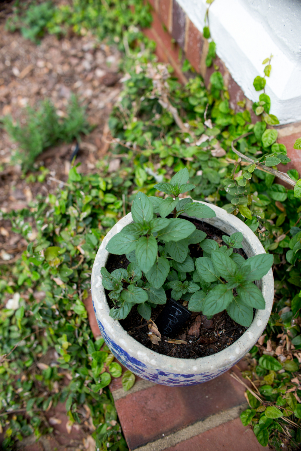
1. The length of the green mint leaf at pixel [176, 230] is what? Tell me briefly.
About 0.051 metres.
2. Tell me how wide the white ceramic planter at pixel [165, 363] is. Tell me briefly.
That'd be about 0.255 metres.
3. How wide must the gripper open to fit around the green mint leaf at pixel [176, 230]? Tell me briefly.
Just about 0.031 metres.
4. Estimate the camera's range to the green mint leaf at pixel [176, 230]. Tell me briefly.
Roughly 0.462 metres from the viewpoint.
